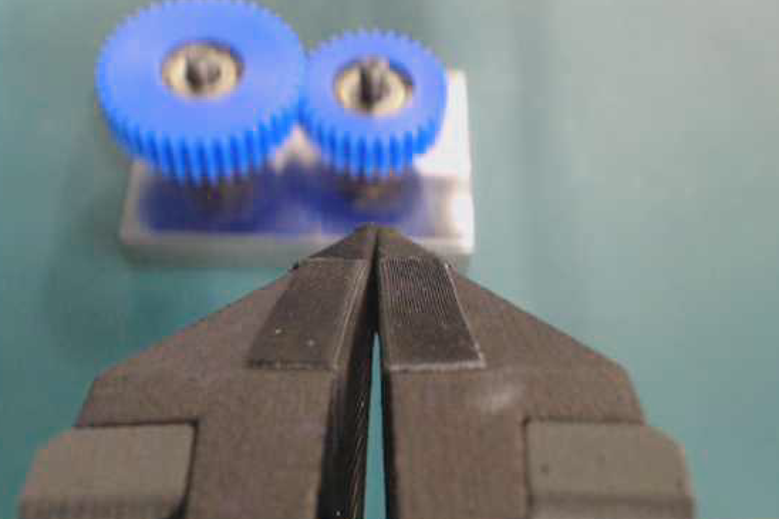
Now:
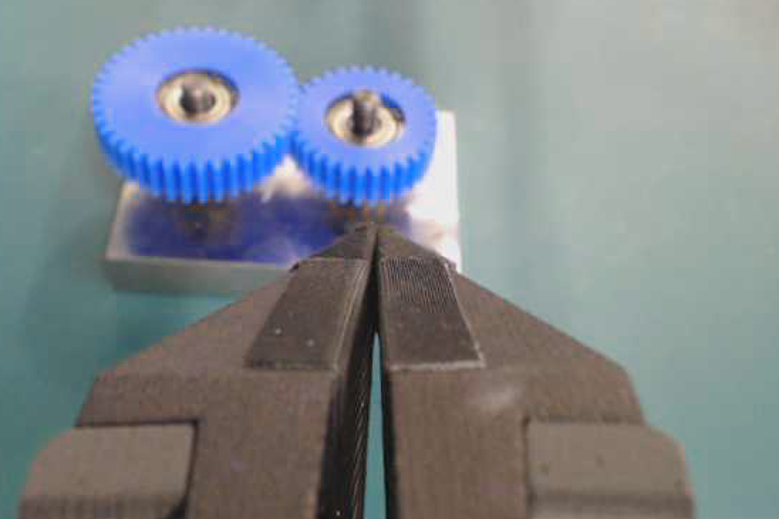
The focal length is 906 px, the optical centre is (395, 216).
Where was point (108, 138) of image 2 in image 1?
[114, 116]
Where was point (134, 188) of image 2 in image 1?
[143, 165]
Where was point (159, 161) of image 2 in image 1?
[166, 138]
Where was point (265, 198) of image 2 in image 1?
[275, 170]
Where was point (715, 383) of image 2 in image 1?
[735, 342]
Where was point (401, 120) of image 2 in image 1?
[410, 86]
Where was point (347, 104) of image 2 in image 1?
[355, 71]
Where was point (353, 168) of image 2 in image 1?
[362, 138]
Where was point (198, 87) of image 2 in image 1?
[202, 59]
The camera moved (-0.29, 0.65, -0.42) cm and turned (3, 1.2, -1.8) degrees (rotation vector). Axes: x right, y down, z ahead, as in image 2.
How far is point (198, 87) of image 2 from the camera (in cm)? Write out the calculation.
Match in image 1: (202, 59)
Lens distortion: small
Corrected for the turn = (202, 59) rotated by (-3, -1.2, 1.8) degrees = (188, 101)
Parallax in y = 101 - 87 = 14 px
Pixels from centre = 101 - 216 = -115 px
Depth = (focal length * move down - pixels from centre * move ahead) / parallax = (906 * 0.65 - (-115) * (-0.42)) / 14 = (588.9 - 48.3) / 14 = 540.6 / 14 = 38.6 cm
